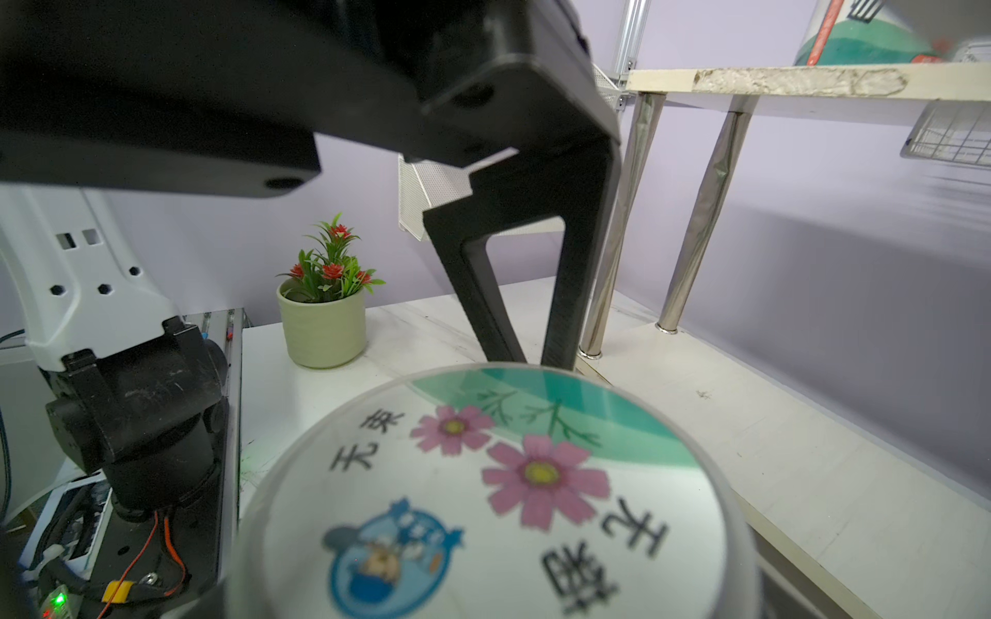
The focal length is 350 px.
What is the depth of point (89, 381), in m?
0.205
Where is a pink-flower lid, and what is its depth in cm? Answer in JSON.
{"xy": [493, 488], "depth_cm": 5.6}
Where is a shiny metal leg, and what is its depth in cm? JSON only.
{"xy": [648, 101], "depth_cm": 30.6}
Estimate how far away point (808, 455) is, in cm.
33.0
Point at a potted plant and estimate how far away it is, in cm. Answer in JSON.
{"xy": [321, 299], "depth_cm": 43.3}
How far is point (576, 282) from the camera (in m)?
0.096
